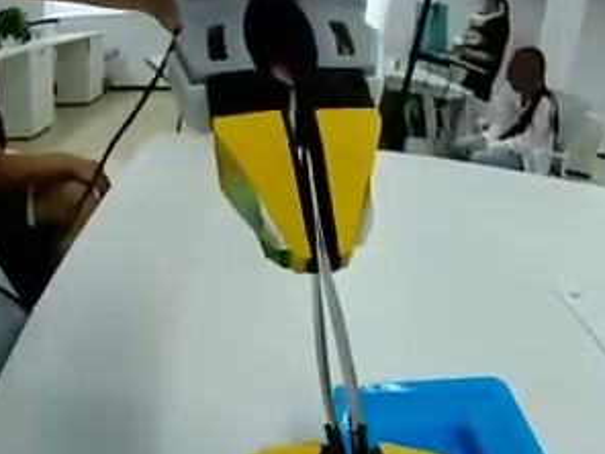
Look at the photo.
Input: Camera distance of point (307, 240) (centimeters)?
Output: 10.9 centimeters
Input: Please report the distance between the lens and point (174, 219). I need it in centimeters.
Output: 51.0 centimeters
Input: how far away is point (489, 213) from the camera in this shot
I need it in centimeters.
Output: 65.4 centimeters
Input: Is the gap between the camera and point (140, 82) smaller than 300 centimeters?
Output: No
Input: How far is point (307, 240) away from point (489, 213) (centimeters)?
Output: 62.3 centimeters
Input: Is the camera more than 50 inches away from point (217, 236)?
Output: No
